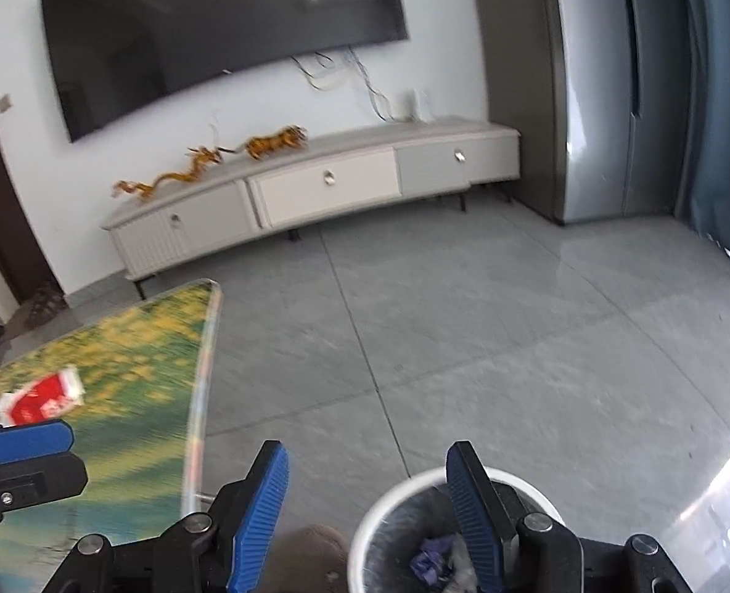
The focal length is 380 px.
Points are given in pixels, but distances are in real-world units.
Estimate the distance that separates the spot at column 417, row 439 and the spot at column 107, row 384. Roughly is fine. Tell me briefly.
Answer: 61 centimeters
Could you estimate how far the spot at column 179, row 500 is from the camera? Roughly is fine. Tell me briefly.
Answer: It's 22 centimeters away.
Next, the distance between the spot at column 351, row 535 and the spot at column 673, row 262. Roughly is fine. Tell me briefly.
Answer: Roughly 154 centimeters.
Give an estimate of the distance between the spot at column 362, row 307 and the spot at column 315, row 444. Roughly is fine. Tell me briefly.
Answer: About 51 centimeters.
